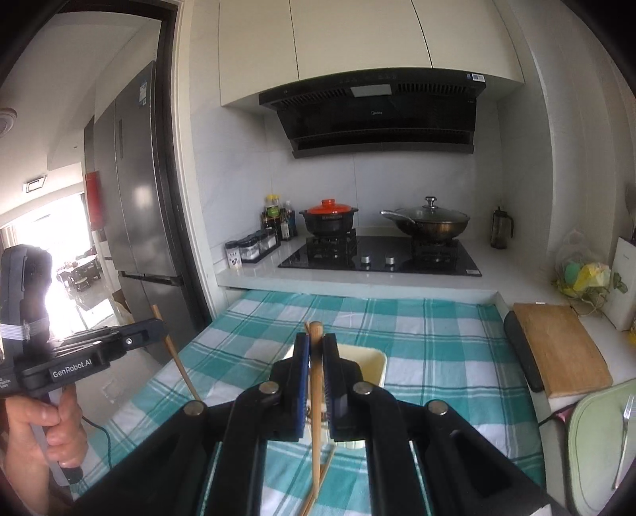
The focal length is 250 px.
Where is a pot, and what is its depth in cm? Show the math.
Location: (330, 219)
Edge pixels: (306, 228), (354, 208)
Span in pixels = √((354 − 306)² + (228 − 208)²) = 52 px
Real span ≈ 21.4 cm
Distance from the camera = focal length × real span / span in pixels = 250 × 21.4 / 52 = 102.9 cm
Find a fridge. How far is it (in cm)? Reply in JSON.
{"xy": [144, 232], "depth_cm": 94.7}
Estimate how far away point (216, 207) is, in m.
0.920
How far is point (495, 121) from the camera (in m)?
0.762
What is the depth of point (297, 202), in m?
1.303
